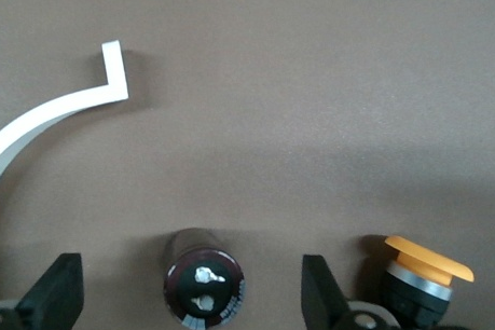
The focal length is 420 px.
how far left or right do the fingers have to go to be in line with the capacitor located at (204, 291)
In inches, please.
right by 0.2
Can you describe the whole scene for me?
A plain grey-brown surface holds a black cylinder with two silver metal pieces on its end, and a push button with an orange cap and a silver ring. A curved white strip with a bent end comes in from the left. Black gripper fingers show along the bottom edge.
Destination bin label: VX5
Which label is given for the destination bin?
The destination bin is labelled VX5.
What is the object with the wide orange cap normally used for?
Being pressed to operate a switch
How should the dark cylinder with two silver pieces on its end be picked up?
Grip its sides, avoiding the metal pieces
